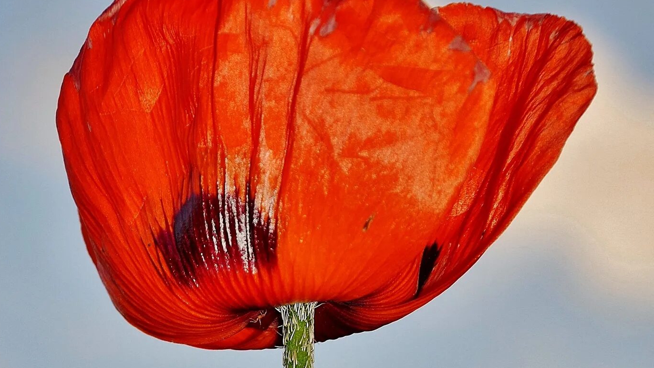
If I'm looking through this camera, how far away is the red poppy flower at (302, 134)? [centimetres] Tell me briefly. 43.3 cm.
